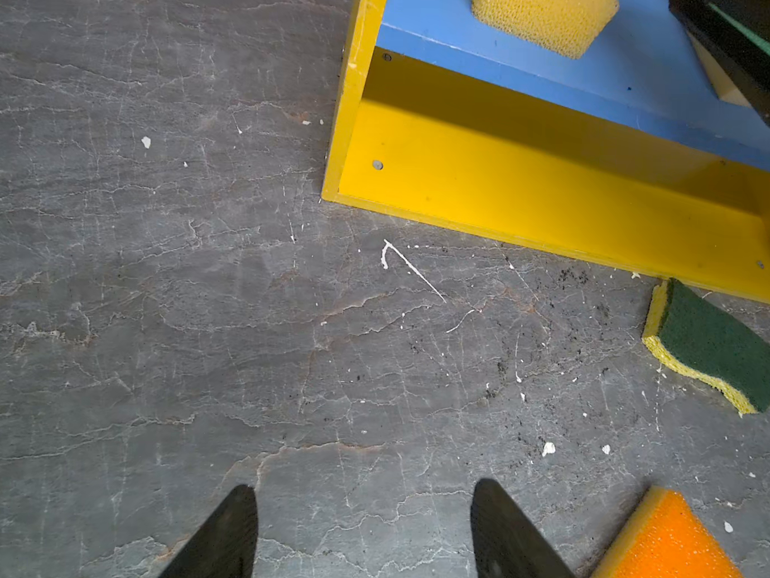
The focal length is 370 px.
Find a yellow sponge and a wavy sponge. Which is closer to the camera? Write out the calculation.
Yellow sponge: at (554, 12), depth ~ 19.6 cm
Wavy sponge: at (696, 338), depth ~ 32.7 cm
Compare the depths: 19.6 < 32.7
Answer: yellow sponge
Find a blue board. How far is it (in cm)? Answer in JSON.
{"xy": [636, 82], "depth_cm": 22.3}
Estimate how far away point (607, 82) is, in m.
0.216
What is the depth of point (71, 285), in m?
0.245
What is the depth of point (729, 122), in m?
0.232
